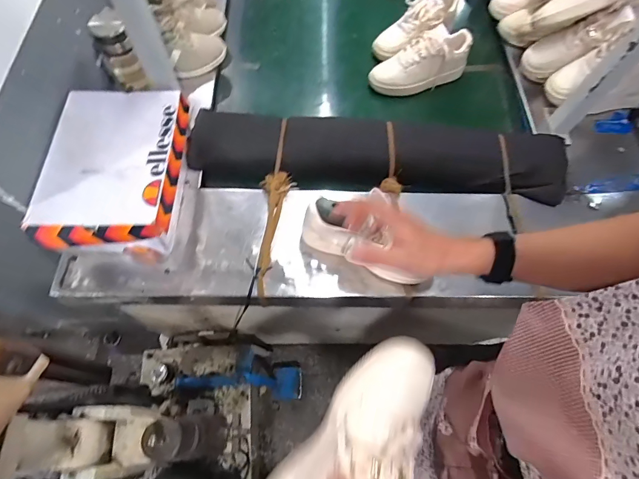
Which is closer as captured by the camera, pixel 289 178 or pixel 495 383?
pixel 495 383

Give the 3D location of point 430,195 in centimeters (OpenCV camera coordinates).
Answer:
(23.3, -9.1, 79.0)

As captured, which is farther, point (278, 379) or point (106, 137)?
point (278, 379)

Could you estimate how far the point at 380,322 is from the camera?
3.746ft

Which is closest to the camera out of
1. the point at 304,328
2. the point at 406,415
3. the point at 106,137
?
the point at 406,415

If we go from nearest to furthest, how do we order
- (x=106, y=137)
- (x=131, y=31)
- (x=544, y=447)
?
(x=544, y=447)
(x=131, y=31)
(x=106, y=137)

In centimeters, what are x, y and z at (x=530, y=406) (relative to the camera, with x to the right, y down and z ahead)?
(19.1, 15.2, 33.3)

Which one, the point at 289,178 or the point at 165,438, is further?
the point at 289,178

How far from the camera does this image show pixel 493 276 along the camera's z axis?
43.5 cm

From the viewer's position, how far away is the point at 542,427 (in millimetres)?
314

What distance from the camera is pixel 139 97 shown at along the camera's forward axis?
2.367 ft

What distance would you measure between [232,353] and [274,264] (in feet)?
1.606

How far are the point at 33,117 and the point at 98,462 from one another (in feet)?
1.871

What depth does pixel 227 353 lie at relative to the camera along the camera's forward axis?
1.069 meters

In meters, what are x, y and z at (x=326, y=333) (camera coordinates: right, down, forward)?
(0.021, 0.310, 1.194)

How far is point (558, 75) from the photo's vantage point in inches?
32.40

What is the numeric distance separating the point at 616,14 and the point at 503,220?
0.478 metres

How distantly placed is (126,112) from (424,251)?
2.064 feet

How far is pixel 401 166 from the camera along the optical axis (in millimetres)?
802

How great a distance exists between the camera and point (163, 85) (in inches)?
28.51

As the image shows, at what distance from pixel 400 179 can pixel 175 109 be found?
479mm

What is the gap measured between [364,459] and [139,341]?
49.78 inches

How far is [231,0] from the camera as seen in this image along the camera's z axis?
1.052 m
